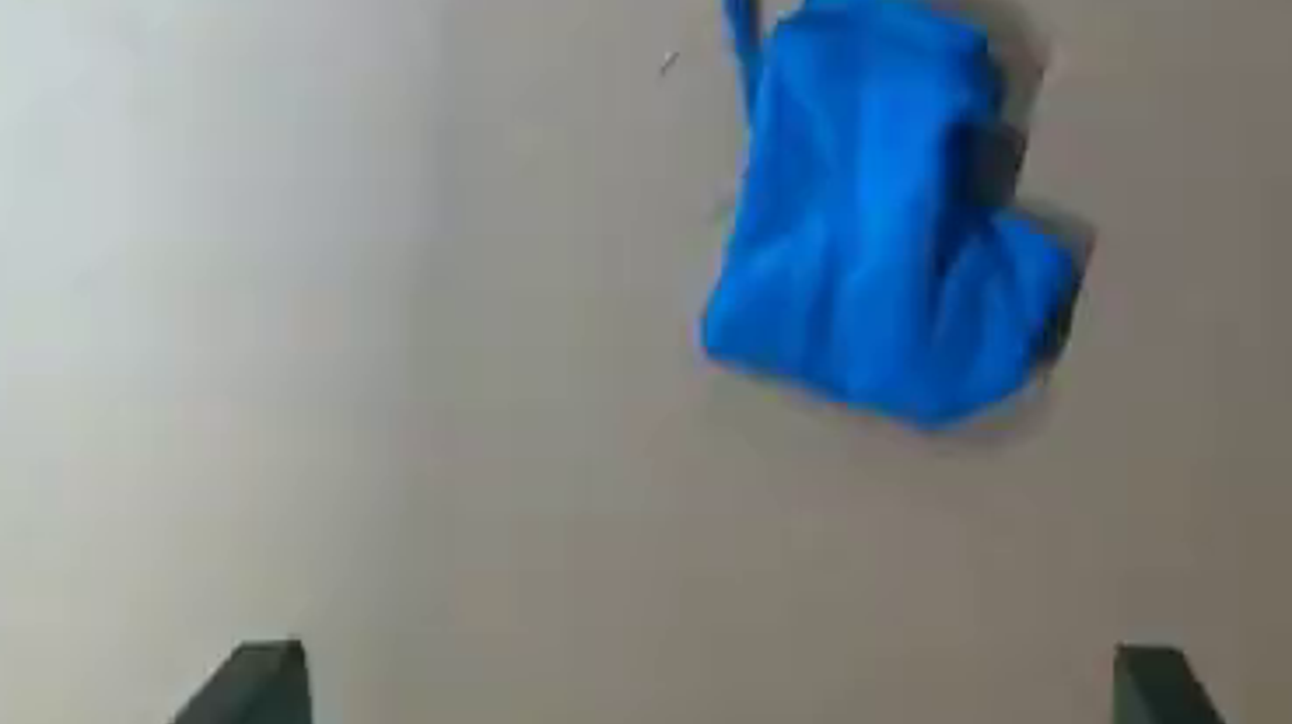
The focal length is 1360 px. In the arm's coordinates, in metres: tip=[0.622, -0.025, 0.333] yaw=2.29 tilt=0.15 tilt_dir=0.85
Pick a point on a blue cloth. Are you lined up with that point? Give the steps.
Blue cloth: at (887, 292)
Going straight down, the gripper lands at: (753, 105)
Gap right in the image: about 0.044 m
Gap up in the image: about -0.064 m
Image right, in the arm's axes = (cos(yaw), sin(yaw)) = (cos(2.29), sin(2.29)) = (-0.659, 0.752)
Image up, in the arm's axes = (-sin(yaw), cos(yaw)) = (-0.752, -0.659)
Move = gap right * image right + gap up * image up = 0.044 * (-0.659, 0.752) + (-0.064) * (-0.752, -0.659) = (0.019, 0.075) m
Goal = tip + move = (0.622, -0.025) + (0.019, 0.075) = (0.641, 0.050) m
Length of the move = sqrt(0.019^2 + 0.075^2) = 0.077 m
Lined up (within 0.02 m)? 0.077 >= 0.02, so no
